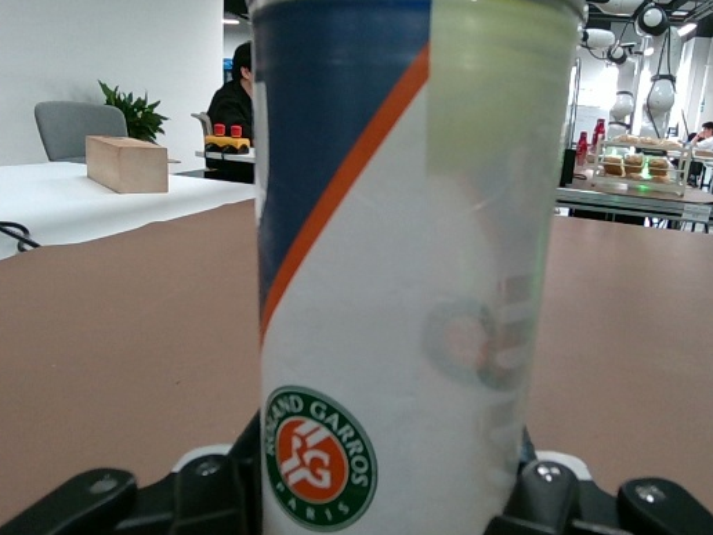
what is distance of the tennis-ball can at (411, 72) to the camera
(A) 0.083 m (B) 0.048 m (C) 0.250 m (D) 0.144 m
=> A
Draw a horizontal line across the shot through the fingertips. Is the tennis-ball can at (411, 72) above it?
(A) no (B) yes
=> B
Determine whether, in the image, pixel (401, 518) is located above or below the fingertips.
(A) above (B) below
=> B
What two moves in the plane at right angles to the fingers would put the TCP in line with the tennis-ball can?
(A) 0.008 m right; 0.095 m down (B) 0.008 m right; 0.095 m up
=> B
